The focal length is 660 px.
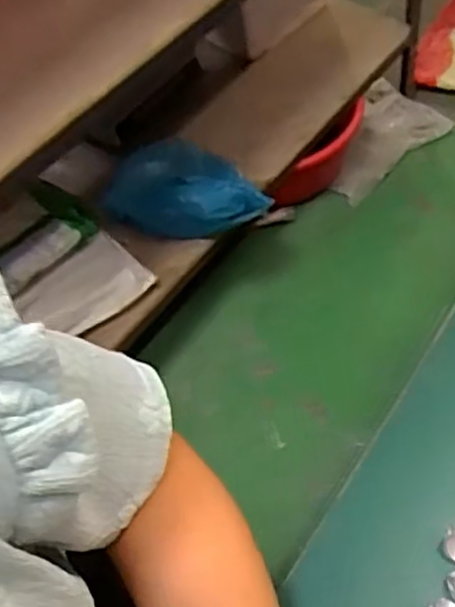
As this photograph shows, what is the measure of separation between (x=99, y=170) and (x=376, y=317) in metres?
0.633

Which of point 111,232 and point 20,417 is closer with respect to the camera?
point 20,417

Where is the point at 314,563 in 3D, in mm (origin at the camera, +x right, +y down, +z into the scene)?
(56, 169, 408)

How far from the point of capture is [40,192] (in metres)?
1.214

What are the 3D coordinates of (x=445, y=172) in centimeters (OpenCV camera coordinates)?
(50.8, -29.9, 152.2)

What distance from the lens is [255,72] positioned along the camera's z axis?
1504 mm

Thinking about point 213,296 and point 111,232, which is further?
point 213,296

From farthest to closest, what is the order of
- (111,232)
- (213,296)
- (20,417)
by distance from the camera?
1. (213,296)
2. (111,232)
3. (20,417)

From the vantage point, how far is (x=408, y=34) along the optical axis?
1.478 m

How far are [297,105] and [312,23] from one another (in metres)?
0.188

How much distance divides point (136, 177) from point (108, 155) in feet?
0.836

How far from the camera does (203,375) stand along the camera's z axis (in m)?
1.335

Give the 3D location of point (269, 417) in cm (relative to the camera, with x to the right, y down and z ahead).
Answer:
(8.4, 22.4, 127.6)

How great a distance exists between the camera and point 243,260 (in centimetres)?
146.2

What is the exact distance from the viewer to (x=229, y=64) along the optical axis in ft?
5.059

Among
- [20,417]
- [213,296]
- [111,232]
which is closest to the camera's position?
[20,417]

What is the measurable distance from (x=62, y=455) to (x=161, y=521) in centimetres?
11.5

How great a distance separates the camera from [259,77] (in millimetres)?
1518

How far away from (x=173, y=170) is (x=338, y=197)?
1.475 ft

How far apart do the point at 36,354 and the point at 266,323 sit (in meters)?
1.160

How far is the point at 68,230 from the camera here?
1211 mm

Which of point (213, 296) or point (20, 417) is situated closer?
point (20, 417)

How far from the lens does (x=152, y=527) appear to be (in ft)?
1.148
